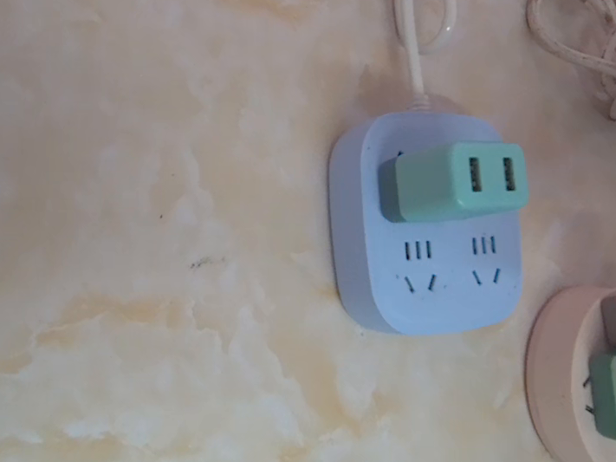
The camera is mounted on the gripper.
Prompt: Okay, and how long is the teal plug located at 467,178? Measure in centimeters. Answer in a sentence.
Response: The span of the teal plug located at 467,178 along its longest direction is 5.8 centimeters.

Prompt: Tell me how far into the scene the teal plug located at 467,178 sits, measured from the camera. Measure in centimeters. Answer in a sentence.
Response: The distance from the camera to the teal plug located at 467,178 comes out to 22.3 centimeters.

